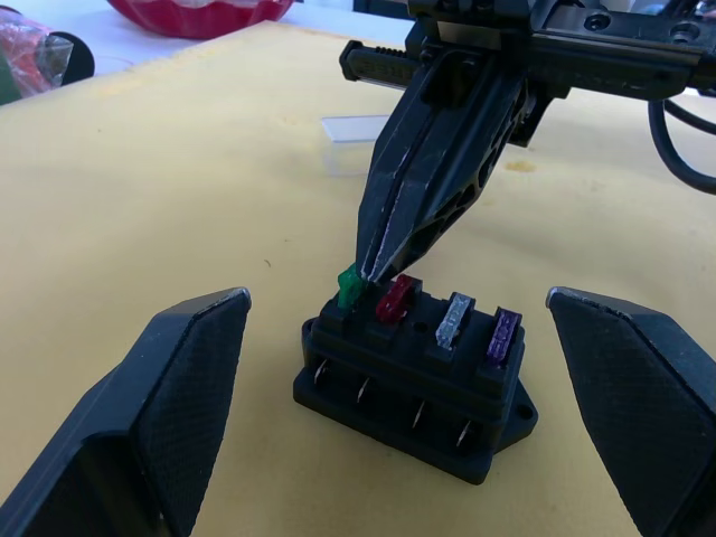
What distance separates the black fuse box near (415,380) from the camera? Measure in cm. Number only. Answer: 12.7
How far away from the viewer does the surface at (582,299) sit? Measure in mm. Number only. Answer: 89
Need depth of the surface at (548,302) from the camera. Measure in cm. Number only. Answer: 10.3
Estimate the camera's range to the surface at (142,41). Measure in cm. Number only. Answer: 52.3
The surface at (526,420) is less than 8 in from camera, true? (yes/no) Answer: yes
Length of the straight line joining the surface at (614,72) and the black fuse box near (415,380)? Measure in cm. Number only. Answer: 10.2
